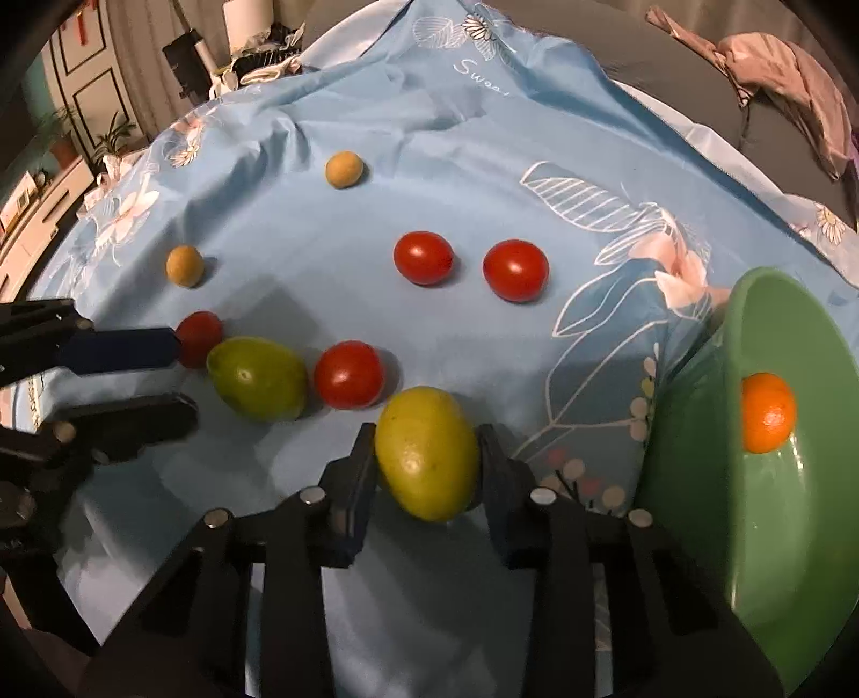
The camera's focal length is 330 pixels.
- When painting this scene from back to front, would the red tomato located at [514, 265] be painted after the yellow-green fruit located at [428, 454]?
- no
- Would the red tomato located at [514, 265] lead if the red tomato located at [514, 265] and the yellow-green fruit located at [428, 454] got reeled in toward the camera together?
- no
